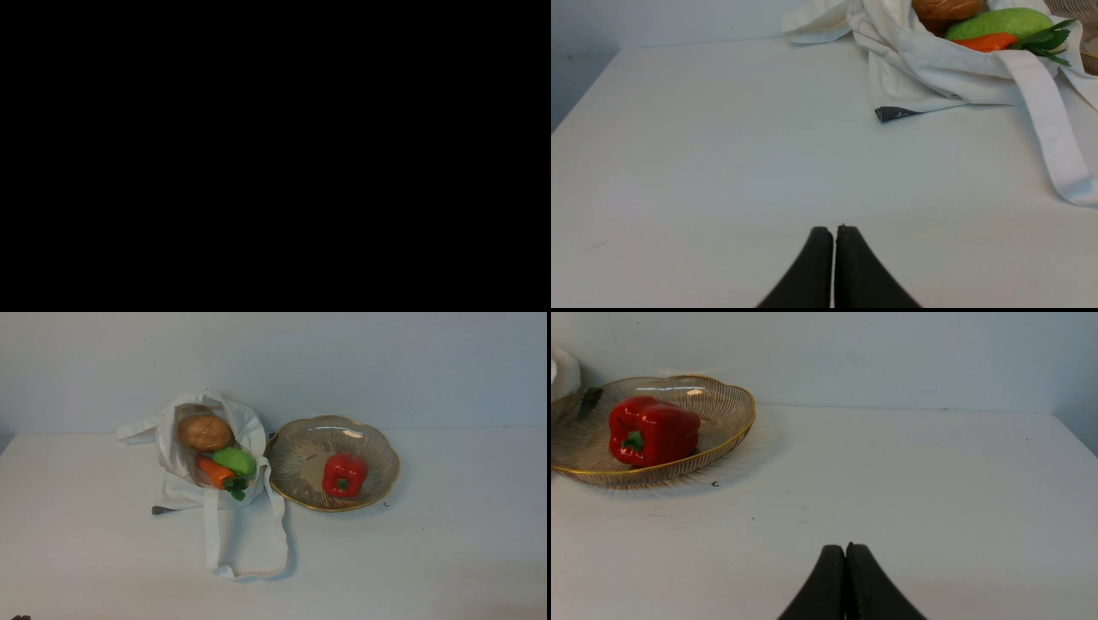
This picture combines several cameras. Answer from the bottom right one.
[request] Which is at a greater distance from the camera, the plate @ 730,418 or the spot at 690,524?
[reply] The plate @ 730,418.
[request] How much farther away does the spot at 745,460 sit than the spot at 806,527? Answer in inches. Roughly is fine.
[reply] 4 in.
[request] I need to know which is nearer the camera, the spot at 626,333 or the spot at 914,565.
[reply] The spot at 914,565.
[request] Now find how far the spot at 806,527 is from the plate @ 730,418. Answer in inches. Roughly is fine.
[reply] 9 in.
[request] what is distance of the spot at 615,368 to the camera
Answer in inches. Roughly is fine.
[reply] 22 in.
[request] Is the separation between the spot at 817,340 and the camera under 10 in?
[reply] No.
[request] Length of the straight line joining the spot at 745,460 and the spot at 615,368? Answer in inches. Roughly is fine.
[reply] 11 in.
